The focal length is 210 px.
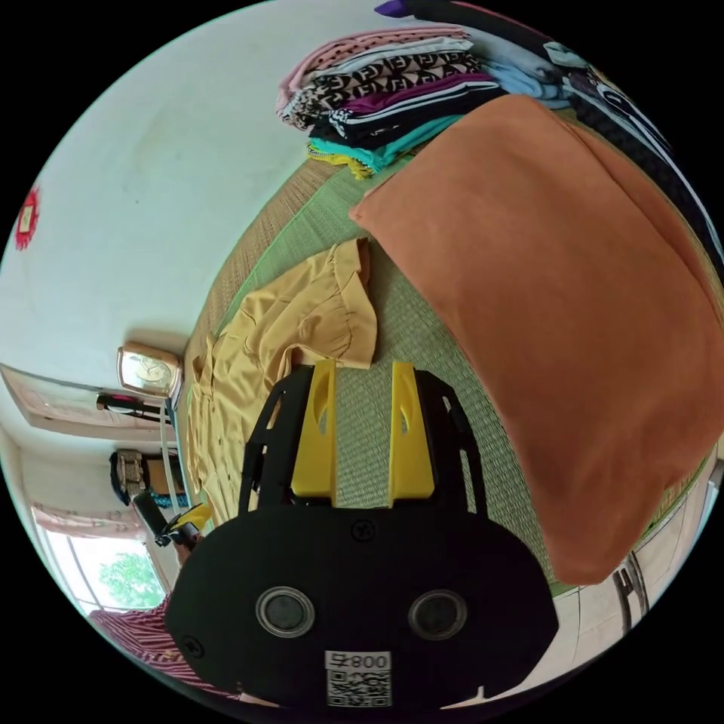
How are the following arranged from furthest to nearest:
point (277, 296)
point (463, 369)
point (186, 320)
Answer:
1. point (186, 320)
2. point (277, 296)
3. point (463, 369)

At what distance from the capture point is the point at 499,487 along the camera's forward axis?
0.170 meters

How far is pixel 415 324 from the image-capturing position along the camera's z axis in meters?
0.246

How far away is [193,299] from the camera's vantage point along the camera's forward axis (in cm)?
77.0

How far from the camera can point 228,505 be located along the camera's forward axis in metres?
0.471

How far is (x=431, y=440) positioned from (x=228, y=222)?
36.74 inches

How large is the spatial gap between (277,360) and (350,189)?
1.231 ft

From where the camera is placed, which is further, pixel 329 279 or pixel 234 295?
pixel 234 295

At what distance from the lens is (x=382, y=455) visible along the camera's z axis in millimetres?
245

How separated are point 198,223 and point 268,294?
0.553 metres

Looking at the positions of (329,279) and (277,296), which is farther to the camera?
(277,296)

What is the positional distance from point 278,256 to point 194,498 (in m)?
1.203

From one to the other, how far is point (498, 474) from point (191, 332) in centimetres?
131.6

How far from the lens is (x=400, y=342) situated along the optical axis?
0.834ft

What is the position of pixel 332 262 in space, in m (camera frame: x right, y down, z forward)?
(-0.048, -0.156, 0.295)

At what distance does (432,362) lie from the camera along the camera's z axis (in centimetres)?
23.0

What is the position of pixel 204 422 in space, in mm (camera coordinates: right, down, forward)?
(-575, 203, 619)

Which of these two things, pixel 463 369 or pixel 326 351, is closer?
pixel 463 369

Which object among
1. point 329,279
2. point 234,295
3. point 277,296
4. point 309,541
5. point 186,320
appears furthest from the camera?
point 186,320

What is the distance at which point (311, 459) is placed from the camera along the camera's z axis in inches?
2.65

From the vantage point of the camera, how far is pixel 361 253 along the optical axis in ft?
0.916

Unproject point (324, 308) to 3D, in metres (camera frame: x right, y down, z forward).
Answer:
(-0.060, -0.085, 0.306)

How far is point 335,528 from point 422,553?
23 millimetres
